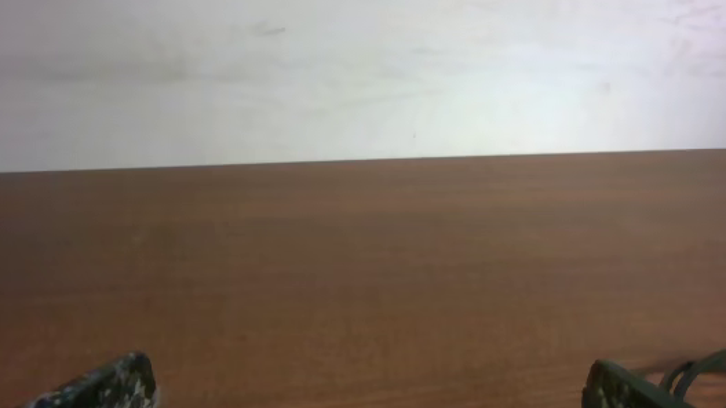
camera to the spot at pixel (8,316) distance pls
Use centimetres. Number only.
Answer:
35.4
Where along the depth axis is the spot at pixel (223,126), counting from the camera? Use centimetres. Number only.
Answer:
58.5
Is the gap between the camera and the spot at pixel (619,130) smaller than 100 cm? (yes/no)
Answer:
Yes.
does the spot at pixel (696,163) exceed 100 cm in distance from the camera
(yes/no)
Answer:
No.
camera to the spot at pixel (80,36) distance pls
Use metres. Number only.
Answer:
0.522
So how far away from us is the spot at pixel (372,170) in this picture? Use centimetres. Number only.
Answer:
59.2
